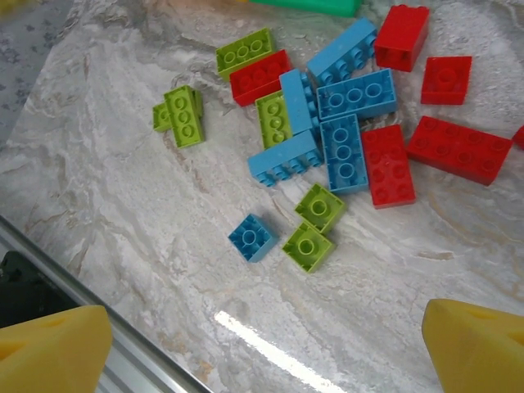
1. How far should the hand move laterally to line up with the loose legos?
Options: 0.07 m to the left | 0.07 m to the right
0.07 m to the right
2. Tell me the distance from the viewpoint to the loose legos.
Options: 0.06 m | 0.12 m | 0.27 m
0.27 m
